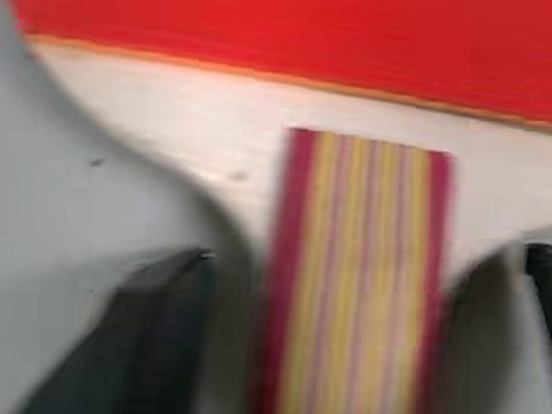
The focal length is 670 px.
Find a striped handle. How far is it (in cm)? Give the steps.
Pixel: (349, 315)
Endpoints: (260, 366), (425, 393)
Apparent span = sqrt((425 - 260)^2 + (393 - 366)^2) = 167 px
Actual span: about 2.2 cm
Distance = focal length * actual span / apparent span = 670 * 2.2 / 167 = 8.8 cm
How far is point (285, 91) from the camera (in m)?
0.103
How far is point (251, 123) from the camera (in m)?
0.102
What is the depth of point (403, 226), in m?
0.096
